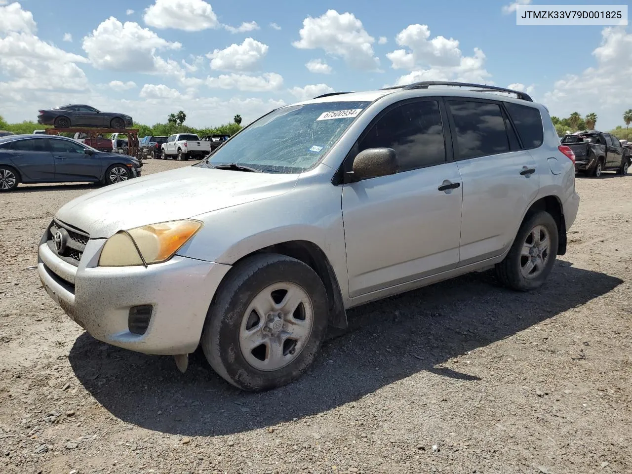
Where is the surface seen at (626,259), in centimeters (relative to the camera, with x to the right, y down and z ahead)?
(374, 28, 613)

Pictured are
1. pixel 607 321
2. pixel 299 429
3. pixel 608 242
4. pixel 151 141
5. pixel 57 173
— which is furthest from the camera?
pixel 151 141

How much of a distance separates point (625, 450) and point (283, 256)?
2.01m

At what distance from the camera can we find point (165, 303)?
8.57 feet

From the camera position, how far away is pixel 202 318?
272cm

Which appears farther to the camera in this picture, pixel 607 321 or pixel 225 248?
pixel 607 321

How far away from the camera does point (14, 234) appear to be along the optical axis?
7.54m

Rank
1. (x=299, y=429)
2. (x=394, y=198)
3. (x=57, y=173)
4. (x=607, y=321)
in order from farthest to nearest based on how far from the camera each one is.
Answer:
1. (x=57, y=173)
2. (x=607, y=321)
3. (x=394, y=198)
4. (x=299, y=429)

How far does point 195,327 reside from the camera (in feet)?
8.89

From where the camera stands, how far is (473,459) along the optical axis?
7.86ft

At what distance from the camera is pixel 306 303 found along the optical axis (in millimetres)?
3123

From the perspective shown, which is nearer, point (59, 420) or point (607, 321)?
point (59, 420)

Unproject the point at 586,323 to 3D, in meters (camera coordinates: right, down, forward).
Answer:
(2.19, 0.70, 4.12)

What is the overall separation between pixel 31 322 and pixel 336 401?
2647mm

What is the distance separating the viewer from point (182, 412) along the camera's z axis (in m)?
2.80

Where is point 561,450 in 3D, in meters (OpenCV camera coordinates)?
(1.19, 1.04, 2.48)

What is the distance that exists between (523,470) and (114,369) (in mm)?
2450

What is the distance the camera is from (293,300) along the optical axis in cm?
306

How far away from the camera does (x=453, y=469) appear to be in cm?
233

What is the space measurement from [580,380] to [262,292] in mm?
2052

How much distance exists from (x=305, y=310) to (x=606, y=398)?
1830 millimetres

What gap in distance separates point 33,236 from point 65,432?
18.4 ft

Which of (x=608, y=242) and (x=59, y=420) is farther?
(x=608, y=242)
